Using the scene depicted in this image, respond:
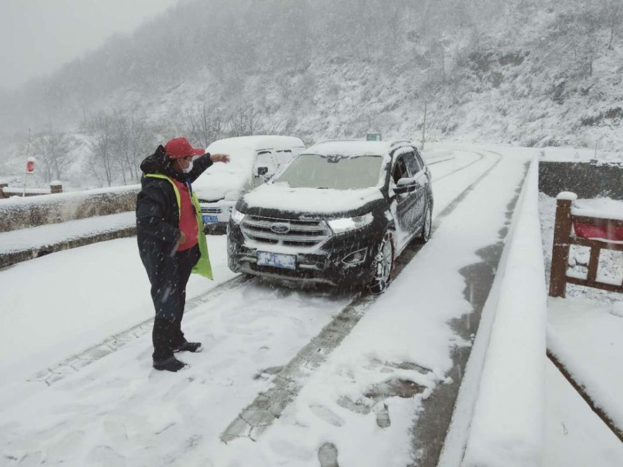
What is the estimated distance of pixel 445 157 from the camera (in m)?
28.9

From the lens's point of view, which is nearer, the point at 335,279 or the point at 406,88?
the point at 335,279

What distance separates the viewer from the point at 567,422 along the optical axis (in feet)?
11.1

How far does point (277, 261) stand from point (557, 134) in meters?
51.8

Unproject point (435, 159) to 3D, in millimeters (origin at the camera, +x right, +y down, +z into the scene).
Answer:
(7784, -4647, 26891)

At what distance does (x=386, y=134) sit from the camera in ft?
224

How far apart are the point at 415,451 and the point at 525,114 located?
6029 centimetres

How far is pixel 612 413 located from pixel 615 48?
7092 cm

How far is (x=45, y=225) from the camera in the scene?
24.1 ft

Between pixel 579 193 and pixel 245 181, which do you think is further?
pixel 579 193

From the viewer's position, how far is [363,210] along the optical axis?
4.97 m

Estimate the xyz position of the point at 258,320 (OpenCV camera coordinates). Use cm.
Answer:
(-57, 93, 457)

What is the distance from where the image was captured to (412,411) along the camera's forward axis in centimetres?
307

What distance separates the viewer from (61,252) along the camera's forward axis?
7395mm

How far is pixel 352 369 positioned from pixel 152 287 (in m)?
1.78

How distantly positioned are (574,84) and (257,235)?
6187 centimetres

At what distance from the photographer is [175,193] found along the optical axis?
3.31m

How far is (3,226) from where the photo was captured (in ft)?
22.0

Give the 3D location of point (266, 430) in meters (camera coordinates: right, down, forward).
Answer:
(-0.30, 1.32, 2.86)

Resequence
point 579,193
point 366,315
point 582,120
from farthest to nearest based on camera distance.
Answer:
point 582,120, point 579,193, point 366,315

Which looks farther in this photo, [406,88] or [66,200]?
[406,88]

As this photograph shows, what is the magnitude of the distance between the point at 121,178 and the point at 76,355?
6718 centimetres

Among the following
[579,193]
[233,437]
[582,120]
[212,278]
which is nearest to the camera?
[233,437]
